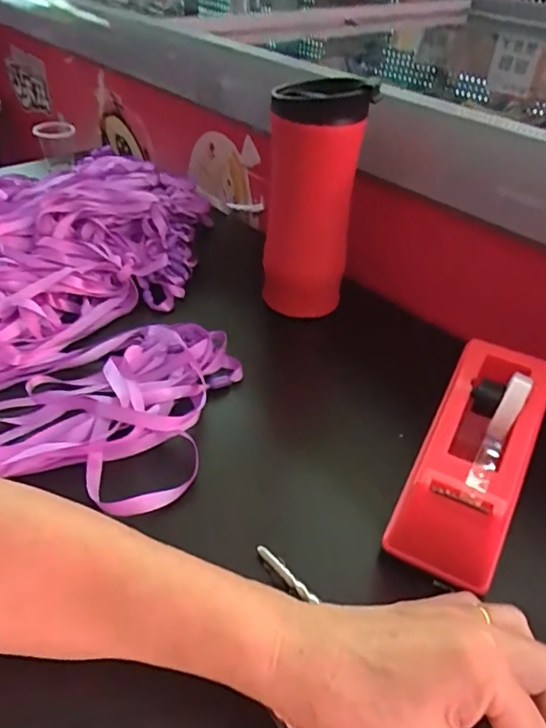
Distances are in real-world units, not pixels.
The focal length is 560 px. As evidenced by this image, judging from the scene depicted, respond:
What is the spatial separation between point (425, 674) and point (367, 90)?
375 millimetres

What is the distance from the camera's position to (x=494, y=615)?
0.888 feet

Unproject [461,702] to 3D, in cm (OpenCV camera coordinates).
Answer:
(7.4, 13.3, 22.2)

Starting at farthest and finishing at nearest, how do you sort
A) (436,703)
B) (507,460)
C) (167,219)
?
(167,219) → (507,460) → (436,703)

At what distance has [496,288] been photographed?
53.9 cm

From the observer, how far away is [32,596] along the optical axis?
10.03 inches

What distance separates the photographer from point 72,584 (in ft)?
0.827

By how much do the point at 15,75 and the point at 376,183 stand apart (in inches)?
44.33

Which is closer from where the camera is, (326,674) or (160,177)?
(326,674)

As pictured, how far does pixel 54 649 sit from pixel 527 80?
107.83 inches

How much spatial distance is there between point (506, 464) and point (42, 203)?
471 millimetres

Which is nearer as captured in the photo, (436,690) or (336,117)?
(436,690)

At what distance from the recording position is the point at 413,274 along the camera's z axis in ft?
1.932

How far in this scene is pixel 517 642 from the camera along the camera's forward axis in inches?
10.18

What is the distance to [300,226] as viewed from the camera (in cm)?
48.0

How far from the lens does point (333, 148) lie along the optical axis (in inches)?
16.75

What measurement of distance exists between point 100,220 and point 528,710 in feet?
1.663

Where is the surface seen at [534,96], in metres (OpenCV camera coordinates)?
(1.081, -1.104, 2.335)

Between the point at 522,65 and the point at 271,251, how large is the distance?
245.4 centimetres

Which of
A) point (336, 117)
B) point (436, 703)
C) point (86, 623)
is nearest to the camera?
point (436, 703)

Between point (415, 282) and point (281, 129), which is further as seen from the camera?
point (415, 282)

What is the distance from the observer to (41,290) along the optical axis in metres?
0.489

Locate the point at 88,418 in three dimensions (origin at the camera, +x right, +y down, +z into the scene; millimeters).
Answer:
(-126, 37, 385)
